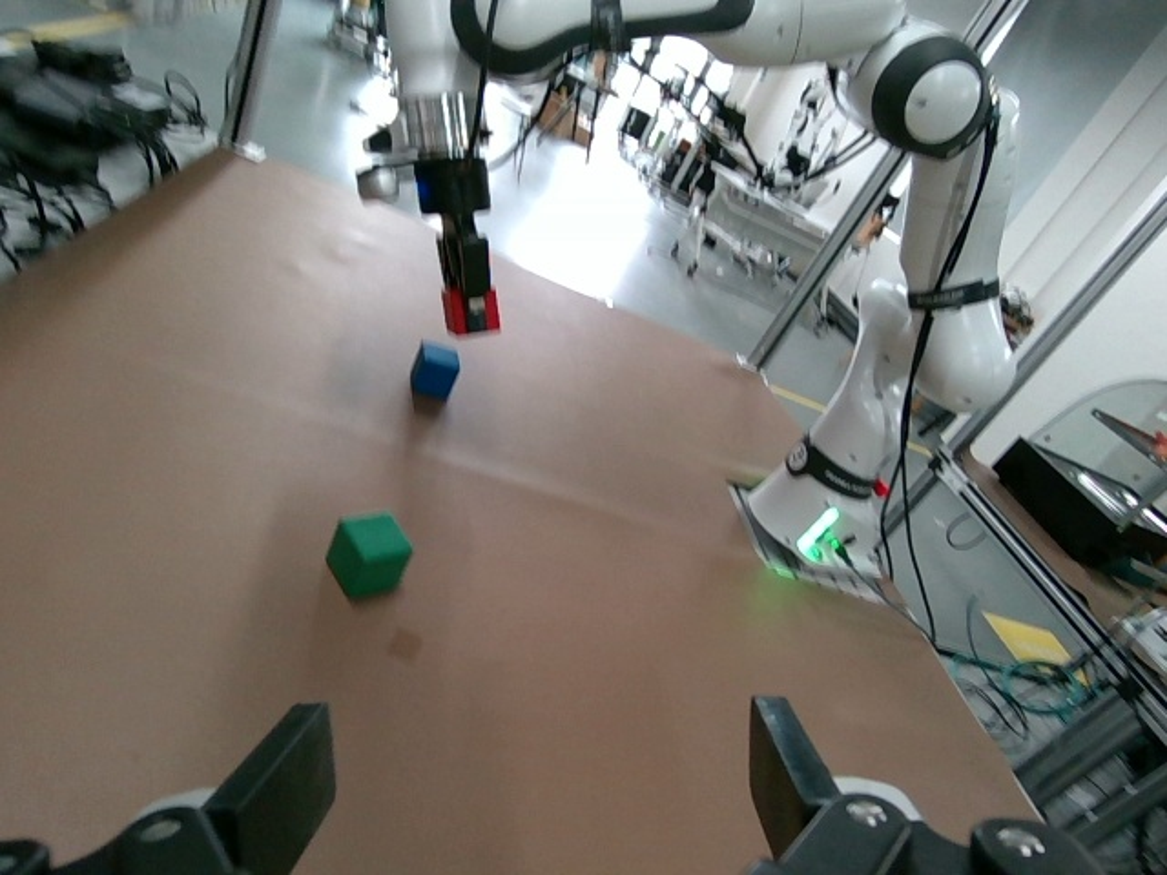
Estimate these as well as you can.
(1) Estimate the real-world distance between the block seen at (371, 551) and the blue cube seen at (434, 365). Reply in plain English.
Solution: The distance of the block seen at (371, 551) from the blue cube seen at (434, 365) is about 36.9 centimetres.
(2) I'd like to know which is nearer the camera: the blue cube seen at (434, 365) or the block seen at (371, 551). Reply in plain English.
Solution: When the blue cube seen at (434, 365) and the block seen at (371, 551) are compared by distance to the camera, the closer is the block.
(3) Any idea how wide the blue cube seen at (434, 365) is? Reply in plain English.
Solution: The blue cube seen at (434, 365) has a width of 5.6 centimetres.
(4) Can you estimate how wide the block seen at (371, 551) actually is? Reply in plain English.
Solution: The block seen at (371, 551) has a width of 7.9 centimetres.
